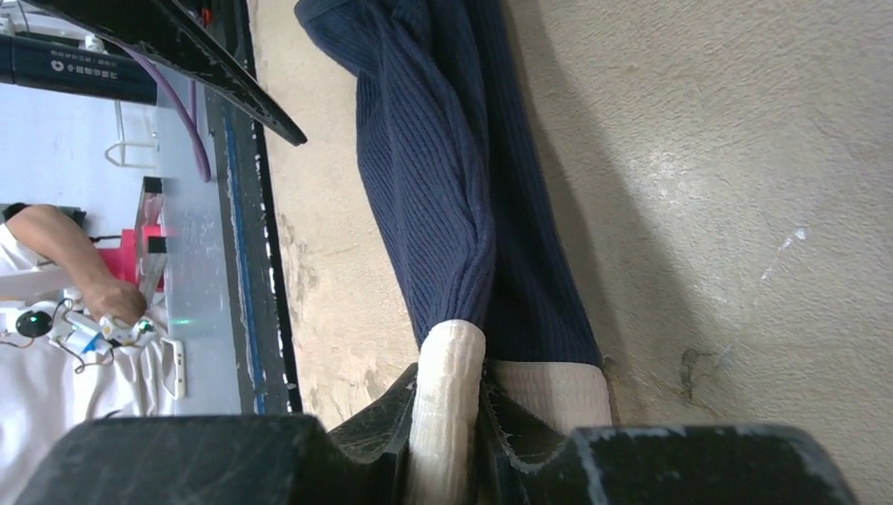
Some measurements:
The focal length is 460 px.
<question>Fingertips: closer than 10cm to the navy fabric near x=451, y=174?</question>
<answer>Yep.</answer>
